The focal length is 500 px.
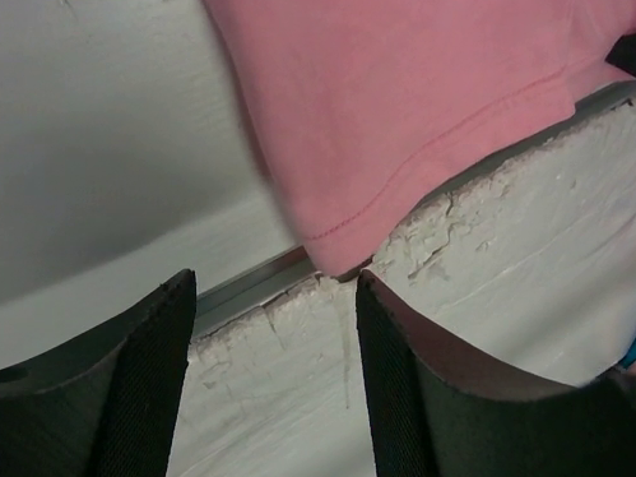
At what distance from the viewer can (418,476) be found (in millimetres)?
82

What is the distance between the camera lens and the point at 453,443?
6.5cm

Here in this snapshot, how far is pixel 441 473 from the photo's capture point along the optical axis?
2.76 inches

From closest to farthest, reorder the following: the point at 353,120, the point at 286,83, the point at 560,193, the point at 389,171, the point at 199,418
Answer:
the point at 286,83, the point at 353,120, the point at 389,171, the point at 199,418, the point at 560,193

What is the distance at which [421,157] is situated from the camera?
20.0cm

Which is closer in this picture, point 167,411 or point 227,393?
point 167,411

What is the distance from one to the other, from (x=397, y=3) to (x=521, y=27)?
0.205 feet

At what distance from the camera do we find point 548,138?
0.836 feet

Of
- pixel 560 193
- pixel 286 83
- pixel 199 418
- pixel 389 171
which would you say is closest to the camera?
pixel 286 83

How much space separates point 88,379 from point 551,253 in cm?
32.9

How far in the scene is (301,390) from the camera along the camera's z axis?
26.2 centimetres

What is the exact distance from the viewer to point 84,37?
4.54 inches

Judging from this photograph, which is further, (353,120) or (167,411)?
(353,120)

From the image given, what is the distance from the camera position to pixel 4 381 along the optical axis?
0.07 metres

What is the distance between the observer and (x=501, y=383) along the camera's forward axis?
75mm

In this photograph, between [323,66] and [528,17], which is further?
[528,17]

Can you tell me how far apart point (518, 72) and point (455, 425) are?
0.17 m

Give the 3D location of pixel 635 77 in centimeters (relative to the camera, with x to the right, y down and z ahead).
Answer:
(15.5, -7.9, 24.4)

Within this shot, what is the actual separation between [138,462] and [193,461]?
0.523ft

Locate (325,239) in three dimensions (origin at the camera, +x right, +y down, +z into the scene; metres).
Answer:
(0.003, 0.000, 0.189)

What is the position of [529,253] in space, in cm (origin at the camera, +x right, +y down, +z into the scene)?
(13.3, 0.9, 31.8)

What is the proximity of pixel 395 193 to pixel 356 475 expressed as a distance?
0.938ft

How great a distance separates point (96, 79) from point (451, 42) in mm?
120
